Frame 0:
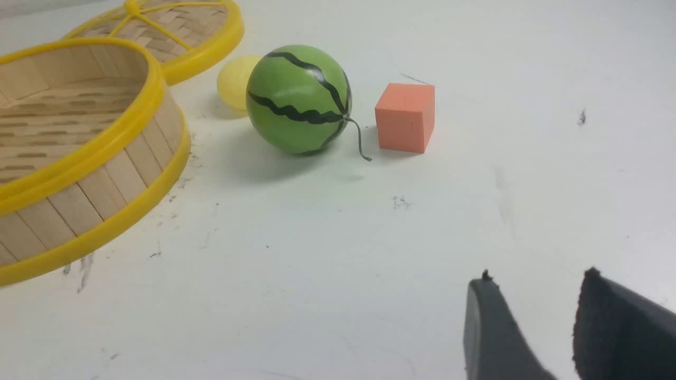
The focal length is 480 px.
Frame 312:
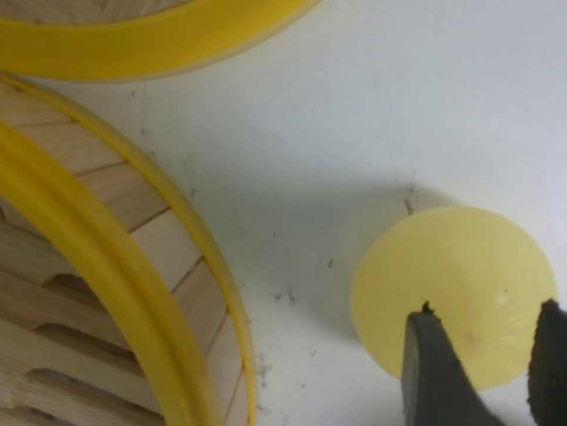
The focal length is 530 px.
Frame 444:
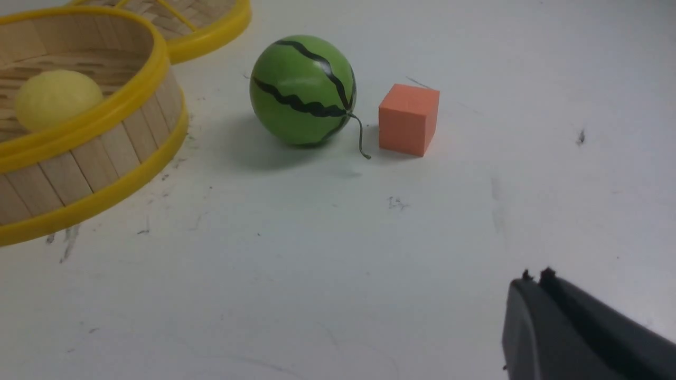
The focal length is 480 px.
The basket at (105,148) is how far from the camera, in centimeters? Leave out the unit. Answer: 30.5
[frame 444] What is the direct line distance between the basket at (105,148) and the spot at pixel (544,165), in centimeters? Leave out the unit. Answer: 29.1
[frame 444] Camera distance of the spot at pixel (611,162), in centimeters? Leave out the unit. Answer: 33.0
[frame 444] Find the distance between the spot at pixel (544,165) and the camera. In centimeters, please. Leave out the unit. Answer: 33.3
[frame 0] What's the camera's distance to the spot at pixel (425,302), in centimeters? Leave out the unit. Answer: 25.6
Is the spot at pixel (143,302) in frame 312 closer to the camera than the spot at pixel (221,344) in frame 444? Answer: Yes
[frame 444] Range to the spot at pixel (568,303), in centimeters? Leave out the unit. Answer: 9.6
